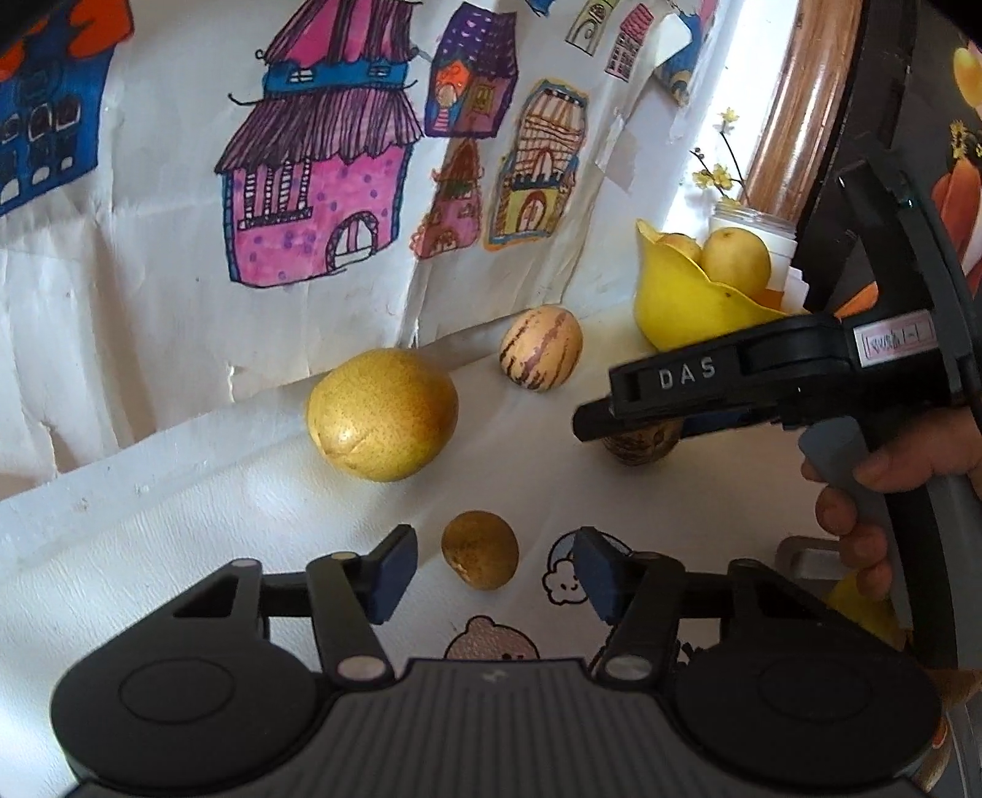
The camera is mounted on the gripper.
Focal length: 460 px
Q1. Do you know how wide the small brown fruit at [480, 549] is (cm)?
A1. 2.5

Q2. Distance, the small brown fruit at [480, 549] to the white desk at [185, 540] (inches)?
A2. 4.3

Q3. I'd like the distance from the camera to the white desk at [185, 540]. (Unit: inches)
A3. 5.2

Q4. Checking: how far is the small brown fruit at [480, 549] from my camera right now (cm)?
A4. 15.1

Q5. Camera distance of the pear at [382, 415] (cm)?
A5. 16.1

